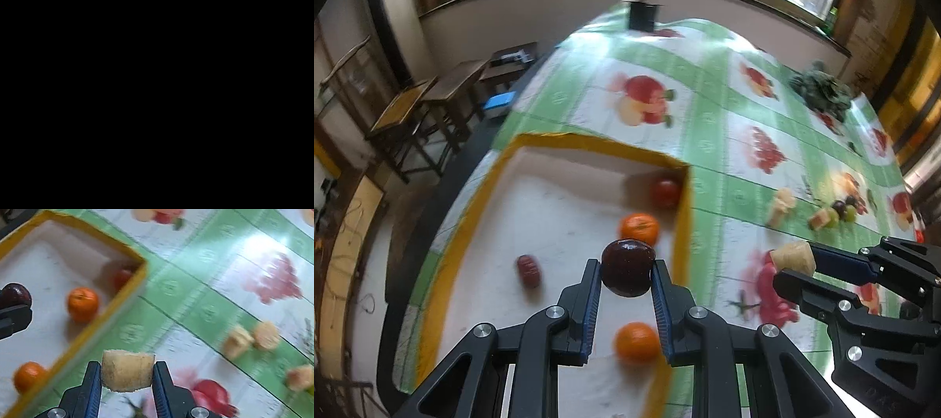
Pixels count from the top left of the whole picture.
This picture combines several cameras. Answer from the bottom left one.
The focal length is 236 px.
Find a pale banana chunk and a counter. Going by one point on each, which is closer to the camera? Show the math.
Pale banana chunk: at (127, 375), depth ≈ 11.0 cm
Counter: at (216, 287), depth ≈ 25.0 cm
Depths: 11.0 < 25.0
Answer: pale banana chunk
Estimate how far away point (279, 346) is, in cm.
20.4
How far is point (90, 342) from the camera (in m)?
0.223
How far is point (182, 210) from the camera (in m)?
0.295
